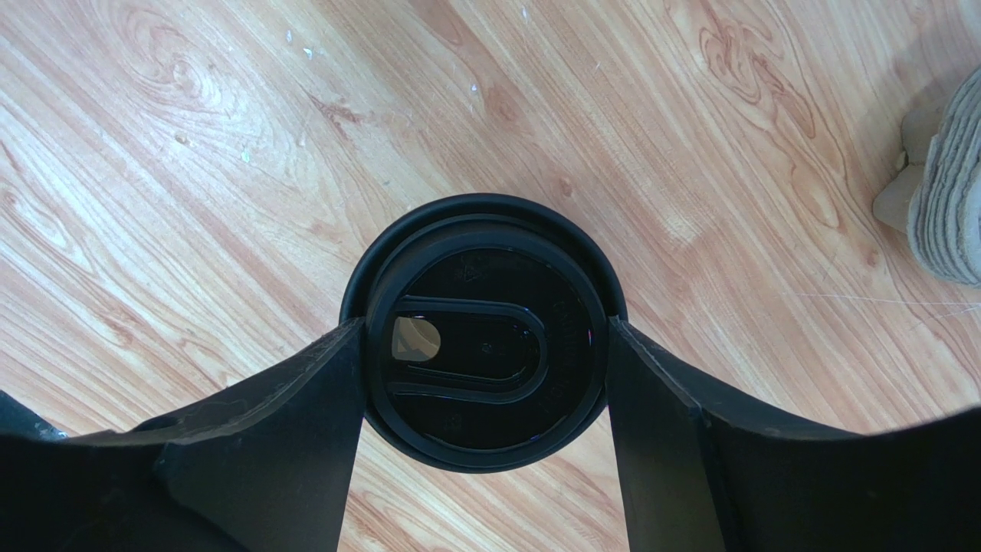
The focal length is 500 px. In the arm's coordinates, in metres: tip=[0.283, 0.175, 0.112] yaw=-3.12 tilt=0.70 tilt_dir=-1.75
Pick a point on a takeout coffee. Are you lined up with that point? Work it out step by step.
Takeout coffee: at (483, 345)
Spot straight below the gripper: (482, 330)
Offset right in the image ≈ -0.001 m
Offset up in the image ≈ -0.002 m
Image right, in the arm's axes = (cos(yaw), sin(yaw)) = (cos(-3.12), sin(-3.12)) = (-1.000, -0.022)
Image up, in the arm's axes = (-sin(yaw), cos(yaw)) = (0.022, -1.000)
Move = offset right × image right + offset up × image up = -0.001 × (-1.000, -0.022) + (-0.002) × (0.022, -1.000) = (0.001, 0.002) m
Goal = tip + move = (0.283, 0.175) + (0.001, 0.002) = (0.284, 0.177) m
Length of the move = √(0.001² + 0.002²) = 0.002 m
Lined up (within 0.02 m)? 0.002 < 0.02, so yes
